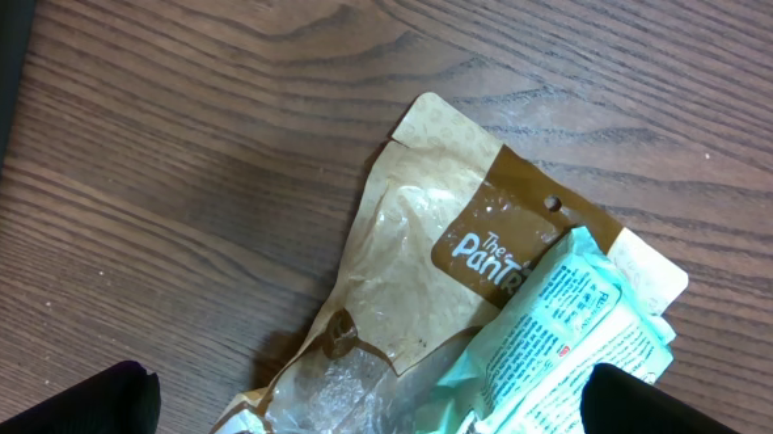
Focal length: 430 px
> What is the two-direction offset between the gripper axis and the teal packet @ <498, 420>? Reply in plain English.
In the gripper frame, pointing the fingers straight at the teal packet @ <498, 420> calls for a shift of 0.06 metres right and 0.07 metres down.
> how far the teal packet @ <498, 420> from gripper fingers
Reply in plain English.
Measured from the fingertips, the teal packet @ <498, 420> is 0.10 metres away.
